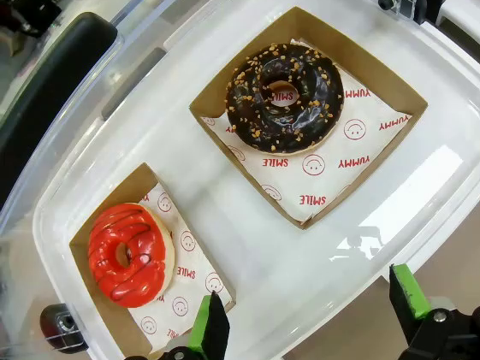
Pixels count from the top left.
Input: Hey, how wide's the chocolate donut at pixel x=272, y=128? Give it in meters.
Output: I'd estimate 0.090 m.
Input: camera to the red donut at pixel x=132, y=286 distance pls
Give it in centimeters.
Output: Around 23.6 cm.
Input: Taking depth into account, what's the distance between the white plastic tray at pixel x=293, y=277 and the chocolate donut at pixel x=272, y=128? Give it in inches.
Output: About 4.5 in, straight-line.
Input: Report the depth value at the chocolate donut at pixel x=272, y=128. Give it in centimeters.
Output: That's 22.5 cm.
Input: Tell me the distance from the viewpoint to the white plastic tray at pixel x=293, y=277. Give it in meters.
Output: Close to 0.235 m.
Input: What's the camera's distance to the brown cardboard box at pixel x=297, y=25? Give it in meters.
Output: It's about 0.240 m away.
